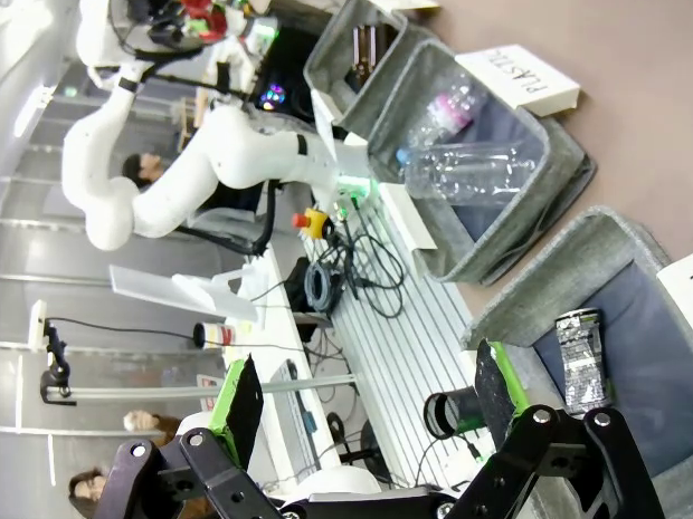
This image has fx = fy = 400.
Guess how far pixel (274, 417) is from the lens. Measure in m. 1.115 metres
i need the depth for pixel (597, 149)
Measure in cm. 39.5 centimetres
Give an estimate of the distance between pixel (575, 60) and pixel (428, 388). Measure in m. 0.647 metres
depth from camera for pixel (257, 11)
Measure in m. 1.594 metres
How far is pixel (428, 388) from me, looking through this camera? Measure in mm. 790 millimetres
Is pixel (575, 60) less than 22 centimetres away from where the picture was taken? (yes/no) no
